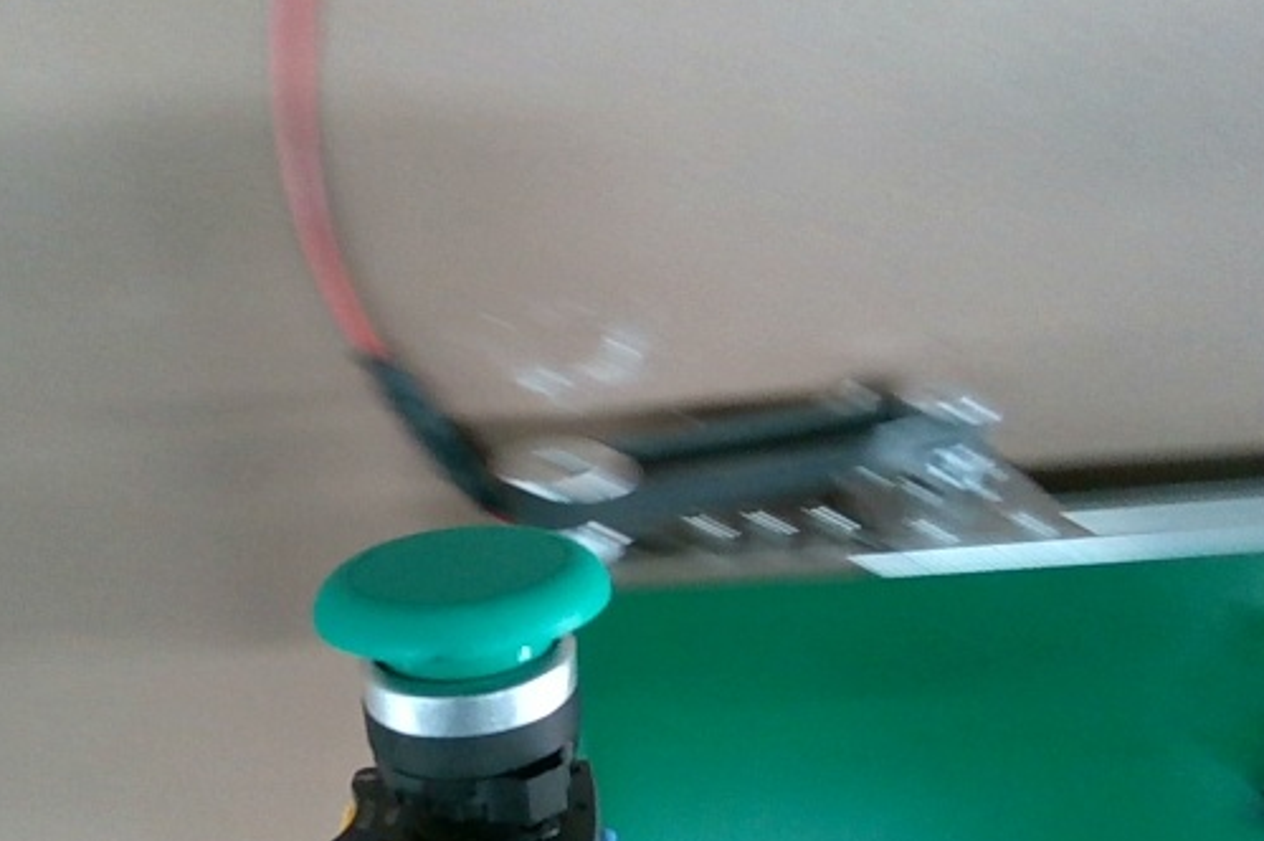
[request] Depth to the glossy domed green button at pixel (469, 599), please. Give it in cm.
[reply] 12.1
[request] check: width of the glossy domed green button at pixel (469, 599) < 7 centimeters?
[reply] yes
